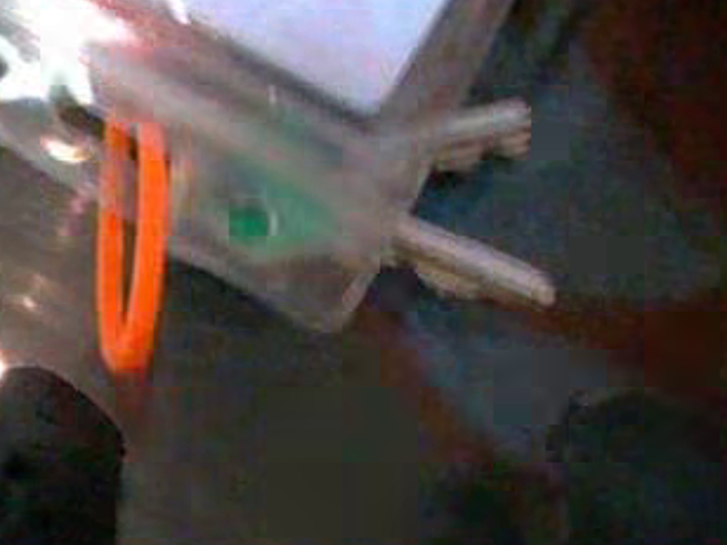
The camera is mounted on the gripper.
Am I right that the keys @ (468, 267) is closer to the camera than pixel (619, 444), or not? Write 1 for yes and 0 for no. 0
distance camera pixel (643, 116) Roughly 16.3 cm.
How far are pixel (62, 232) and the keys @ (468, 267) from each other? Roughly 5.7 cm.
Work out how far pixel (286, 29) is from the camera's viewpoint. Roughly 12.8 cm.
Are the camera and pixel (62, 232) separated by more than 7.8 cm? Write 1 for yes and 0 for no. 1
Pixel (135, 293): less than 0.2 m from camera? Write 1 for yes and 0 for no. 1
